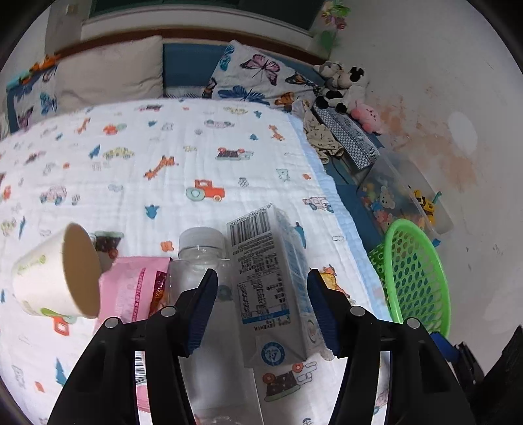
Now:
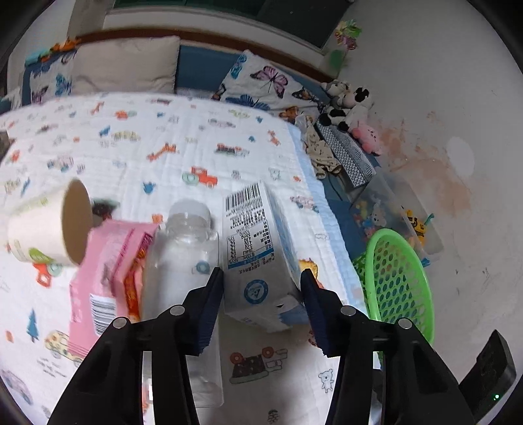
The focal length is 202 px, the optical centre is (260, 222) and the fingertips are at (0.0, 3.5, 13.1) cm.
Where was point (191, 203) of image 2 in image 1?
[201, 230]
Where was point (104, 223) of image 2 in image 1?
[113, 265]
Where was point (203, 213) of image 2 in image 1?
[215, 240]
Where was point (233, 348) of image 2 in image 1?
[265, 370]
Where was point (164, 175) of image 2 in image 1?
[166, 194]
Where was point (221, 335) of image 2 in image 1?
[249, 360]
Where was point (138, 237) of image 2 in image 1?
[151, 278]
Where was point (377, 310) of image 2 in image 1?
[397, 306]
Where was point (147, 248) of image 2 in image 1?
[163, 287]
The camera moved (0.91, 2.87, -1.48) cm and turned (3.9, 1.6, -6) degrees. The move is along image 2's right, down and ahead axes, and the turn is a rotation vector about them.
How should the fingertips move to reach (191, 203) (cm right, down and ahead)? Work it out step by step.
Same point in image 1: (201, 230)
Lens distortion: small
Corrected for the turn = (201, 230) rotated by (-3.9, -1.6, 6) degrees = (193, 237)
Parallax in y = 237 − 203 = 34 px
Pixels from centre = 237 − 222 = 15 px
Depth = (focal length × move down − pixels from centre × move ahead) ÷ parallax = (202 × 2.87 − 15 × (-1.48)) ÷ 34 = (579.74 − (-22.2)) ÷ 34 = 601.94 ÷ 34 = 17.7 cm
Right of the camera ≈ -6.4 cm
Down from the camera ≈ -1.8 cm
Offset = (right, down, depth) − fingertips = (-6.4, -1.8, 17.7) − (0.0, 3.5, 13.1) = (-6.4, -5.3, 4.6) cm
Between the fingers? no
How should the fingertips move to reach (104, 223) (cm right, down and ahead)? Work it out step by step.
Same point in image 1: (113, 265)
Lens distortion: too large to triangulate
Estimated depth ≈ 13.4 cm
Right of the camera ≈ -13.3 cm
Down from the camera ≈ 0.1 cm
Offset = (right, down, depth) − fingertips = (-13.3, 0.1, 13.4) − (0.0, 3.5, 13.1) = (-13.3, -3.4, 0.3) cm
Between the fingers? no
